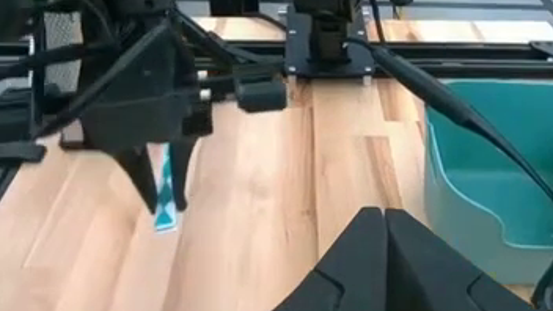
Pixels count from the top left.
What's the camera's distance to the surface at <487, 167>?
564 millimetres
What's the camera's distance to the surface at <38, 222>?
551 millimetres
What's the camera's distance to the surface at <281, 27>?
830 millimetres
